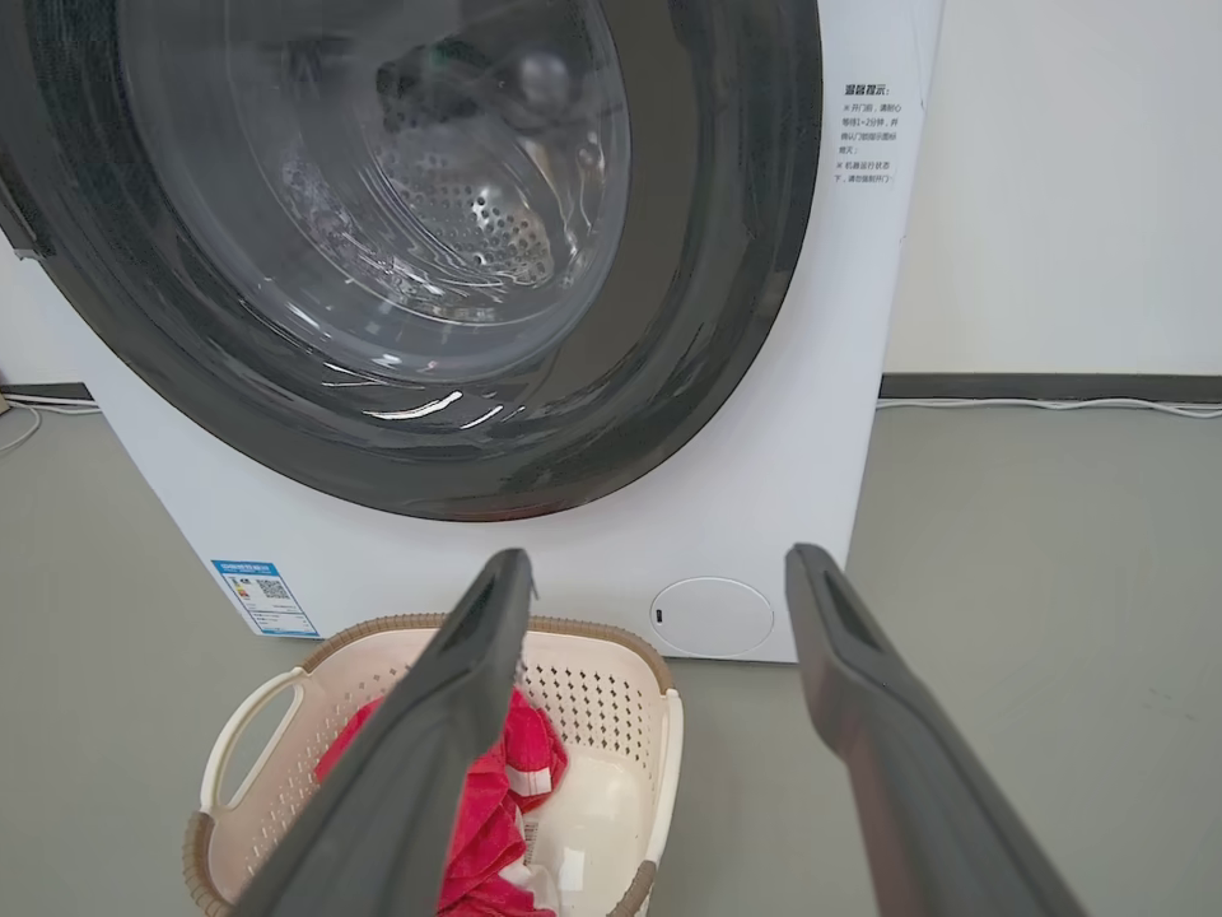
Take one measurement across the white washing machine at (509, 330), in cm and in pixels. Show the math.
Real span ≈ 61.3 cm
Endpoints: (63, 330), (885, 330)
Span in the image = 885 - 63 = 822 px
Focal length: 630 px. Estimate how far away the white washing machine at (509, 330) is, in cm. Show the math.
Depth = focal length * real span / span in the image = 630 * 61.3 / 822 = 47.0 cm
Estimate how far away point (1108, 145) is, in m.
0.777
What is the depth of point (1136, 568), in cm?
71.0
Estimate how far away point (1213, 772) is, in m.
0.520
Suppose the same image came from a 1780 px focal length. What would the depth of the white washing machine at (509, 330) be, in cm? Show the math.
Depth = focal length * real span / span in the image = 1780 * 61.3 / 822 = 132.7 cm
